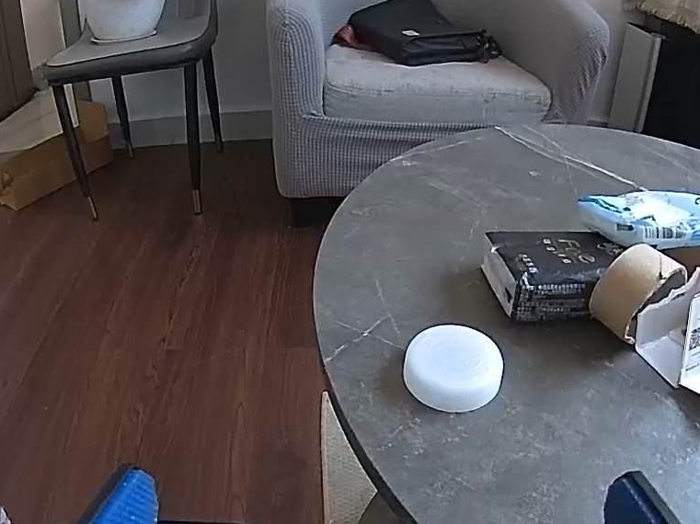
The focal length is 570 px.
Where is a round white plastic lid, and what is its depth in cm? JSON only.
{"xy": [454, 365], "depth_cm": 22.0}
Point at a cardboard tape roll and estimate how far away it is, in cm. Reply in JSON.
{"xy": [644, 274], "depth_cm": 22.2}
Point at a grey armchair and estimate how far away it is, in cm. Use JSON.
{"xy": [347, 112], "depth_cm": 107.5}
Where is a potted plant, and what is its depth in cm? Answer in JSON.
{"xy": [122, 5], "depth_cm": 110.9}
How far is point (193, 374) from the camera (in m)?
0.941
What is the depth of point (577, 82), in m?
1.065
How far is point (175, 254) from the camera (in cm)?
122.6
